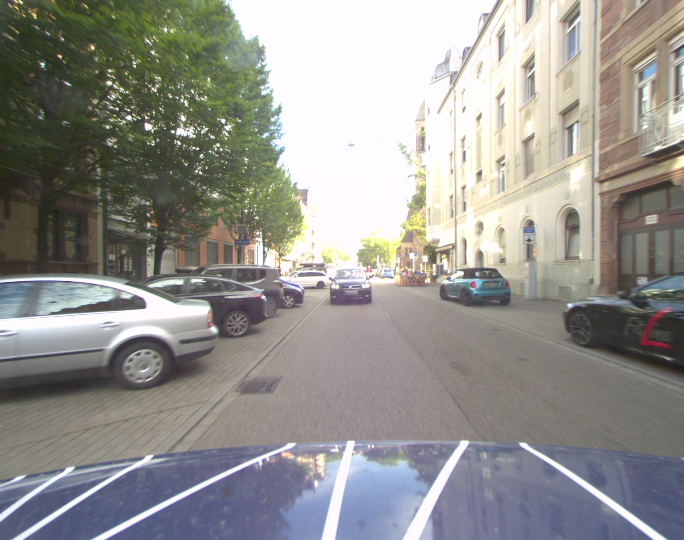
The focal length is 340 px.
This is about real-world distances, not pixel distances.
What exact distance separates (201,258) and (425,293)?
17.5 m

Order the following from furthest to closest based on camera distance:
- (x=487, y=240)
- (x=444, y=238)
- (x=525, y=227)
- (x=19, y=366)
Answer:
(x=444, y=238)
(x=487, y=240)
(x=525, y=227)
(x=19, y=366)

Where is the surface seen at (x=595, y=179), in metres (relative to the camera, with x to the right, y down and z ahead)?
(8.35, -2.95, 10.78)

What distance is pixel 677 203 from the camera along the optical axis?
33.0ft

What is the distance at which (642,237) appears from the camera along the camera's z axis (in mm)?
9244

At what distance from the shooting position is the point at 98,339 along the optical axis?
13.4 feet

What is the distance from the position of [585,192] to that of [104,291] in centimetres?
1387

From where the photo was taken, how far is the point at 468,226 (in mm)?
23448

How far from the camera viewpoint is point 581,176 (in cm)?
1162

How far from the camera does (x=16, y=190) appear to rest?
457 inches

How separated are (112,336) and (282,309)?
22.2 feet

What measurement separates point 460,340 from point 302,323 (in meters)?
5.00

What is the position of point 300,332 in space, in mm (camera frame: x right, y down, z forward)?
(-1105, 1699, 9128)

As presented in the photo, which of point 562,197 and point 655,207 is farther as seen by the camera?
point 562,197

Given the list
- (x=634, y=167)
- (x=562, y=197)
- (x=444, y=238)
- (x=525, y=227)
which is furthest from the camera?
(x=444, y=238)

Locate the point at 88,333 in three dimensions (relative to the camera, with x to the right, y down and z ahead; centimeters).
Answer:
(-298, 76, 406)

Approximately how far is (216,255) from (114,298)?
27.0 metres

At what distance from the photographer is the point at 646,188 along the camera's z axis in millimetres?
8863

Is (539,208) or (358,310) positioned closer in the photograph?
(358,310)

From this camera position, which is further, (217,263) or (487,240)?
(217,263)

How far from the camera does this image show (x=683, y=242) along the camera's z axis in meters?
8.13

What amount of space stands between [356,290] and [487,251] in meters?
9.97

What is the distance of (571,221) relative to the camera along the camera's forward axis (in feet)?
42.6
